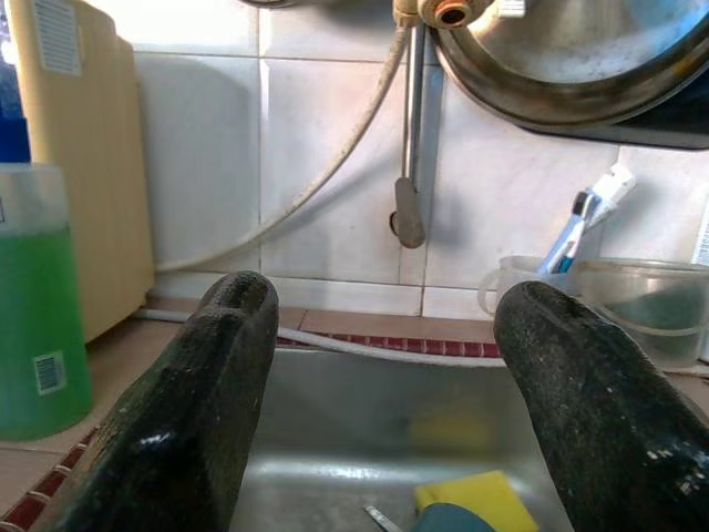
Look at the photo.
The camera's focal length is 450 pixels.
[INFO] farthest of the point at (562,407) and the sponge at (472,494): the sponge at (472,494)
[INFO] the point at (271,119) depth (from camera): 49 cm
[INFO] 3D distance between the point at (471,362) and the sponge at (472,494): 13 cm
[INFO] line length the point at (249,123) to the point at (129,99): 12 cm
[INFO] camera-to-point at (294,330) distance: 46 cm
